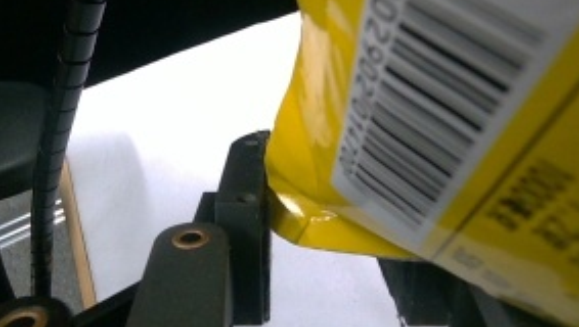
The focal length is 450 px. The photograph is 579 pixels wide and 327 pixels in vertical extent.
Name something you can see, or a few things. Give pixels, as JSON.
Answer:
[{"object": "barcoded pouch", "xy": [508, 56]}]

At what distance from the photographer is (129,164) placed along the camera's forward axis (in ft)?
0.953

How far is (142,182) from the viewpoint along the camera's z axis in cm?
27.8

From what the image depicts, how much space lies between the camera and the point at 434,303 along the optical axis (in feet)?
0.287

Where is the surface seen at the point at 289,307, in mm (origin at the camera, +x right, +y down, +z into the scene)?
(0, 68, 212)

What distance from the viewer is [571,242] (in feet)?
0.157

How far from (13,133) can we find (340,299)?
0.605ft

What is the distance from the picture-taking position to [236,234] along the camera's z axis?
81mm

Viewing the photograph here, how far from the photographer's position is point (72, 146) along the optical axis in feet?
1.018

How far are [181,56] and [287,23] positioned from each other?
0.096 meters

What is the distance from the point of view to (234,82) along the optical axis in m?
0.335

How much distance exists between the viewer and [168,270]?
0.215 feet

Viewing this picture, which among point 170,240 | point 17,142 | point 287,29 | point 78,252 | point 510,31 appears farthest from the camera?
point 287,29

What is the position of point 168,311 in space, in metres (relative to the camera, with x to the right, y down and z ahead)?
(-0.016, 0.019, 0.058)

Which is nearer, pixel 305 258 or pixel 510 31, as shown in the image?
pixel 510 31

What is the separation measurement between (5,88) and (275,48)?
0.634 feet

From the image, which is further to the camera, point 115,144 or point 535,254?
point 115,144

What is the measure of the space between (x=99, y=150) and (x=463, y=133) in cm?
29.5
